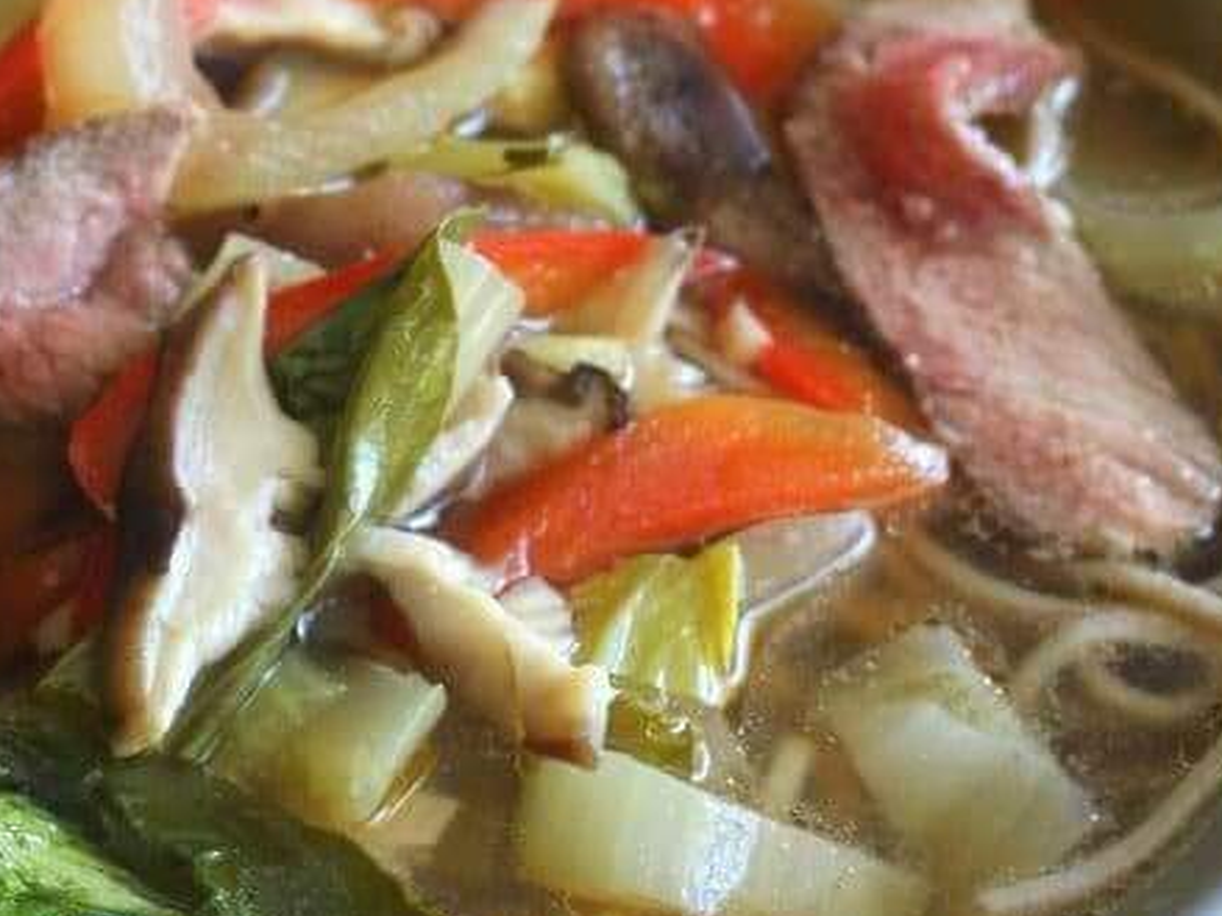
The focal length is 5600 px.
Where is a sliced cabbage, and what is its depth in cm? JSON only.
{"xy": [702, 858], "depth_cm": 43.6}
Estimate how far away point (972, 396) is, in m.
0.467
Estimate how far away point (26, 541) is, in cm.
45.4
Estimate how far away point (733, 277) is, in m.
0.478
